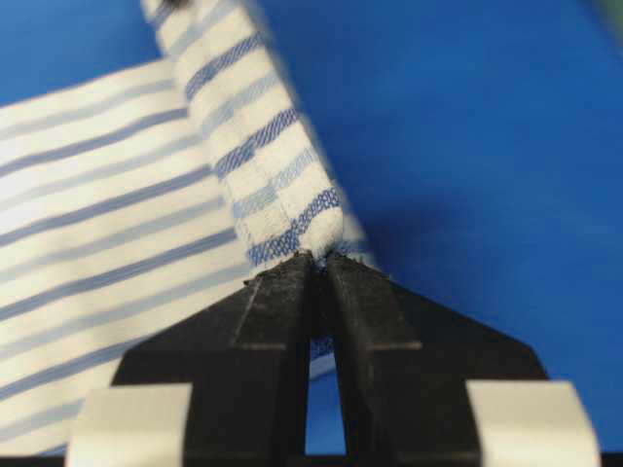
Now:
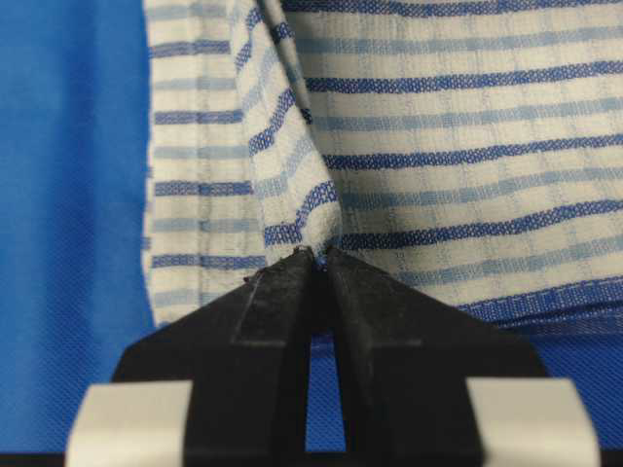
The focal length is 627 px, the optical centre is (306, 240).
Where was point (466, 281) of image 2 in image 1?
out of view
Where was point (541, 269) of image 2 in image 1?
out of view
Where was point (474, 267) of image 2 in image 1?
out of view
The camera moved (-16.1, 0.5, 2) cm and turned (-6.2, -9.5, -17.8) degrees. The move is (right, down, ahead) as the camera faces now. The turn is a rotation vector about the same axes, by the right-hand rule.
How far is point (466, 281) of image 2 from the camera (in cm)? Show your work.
In image 1: out of view, so can't triangulate
Depth ~ 18.7 cm
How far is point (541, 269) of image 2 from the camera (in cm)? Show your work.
In image 1: out of view, so can't triangulate
Depth ~ 18.8 cm
